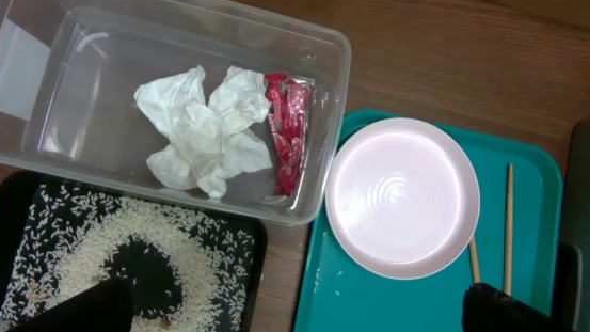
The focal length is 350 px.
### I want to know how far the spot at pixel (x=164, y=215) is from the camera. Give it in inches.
15.2

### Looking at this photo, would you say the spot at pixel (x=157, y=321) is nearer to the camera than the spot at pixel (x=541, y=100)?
yes

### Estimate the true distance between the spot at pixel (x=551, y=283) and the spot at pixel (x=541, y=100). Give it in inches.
9.3

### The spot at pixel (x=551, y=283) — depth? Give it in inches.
16.3

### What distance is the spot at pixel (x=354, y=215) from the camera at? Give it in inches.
16.0

